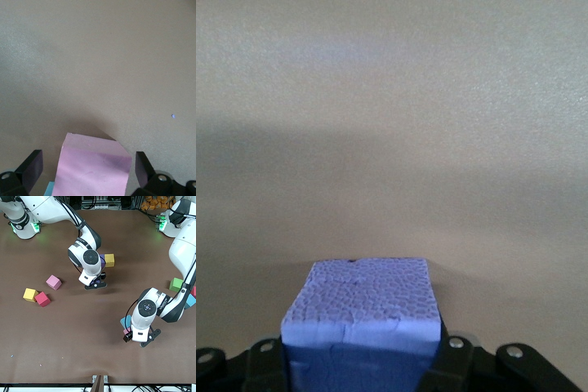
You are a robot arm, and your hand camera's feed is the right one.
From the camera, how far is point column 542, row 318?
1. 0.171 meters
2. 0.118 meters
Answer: 1
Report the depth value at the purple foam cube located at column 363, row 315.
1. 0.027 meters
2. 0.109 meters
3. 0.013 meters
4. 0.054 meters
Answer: 2
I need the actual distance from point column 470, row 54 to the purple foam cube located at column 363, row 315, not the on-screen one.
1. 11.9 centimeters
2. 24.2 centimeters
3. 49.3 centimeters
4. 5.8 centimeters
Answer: 1
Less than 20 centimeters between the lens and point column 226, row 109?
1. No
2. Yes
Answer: 2
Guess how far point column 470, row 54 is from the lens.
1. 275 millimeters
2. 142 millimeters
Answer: 2
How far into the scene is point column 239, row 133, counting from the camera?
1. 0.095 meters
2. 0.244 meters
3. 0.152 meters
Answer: 3
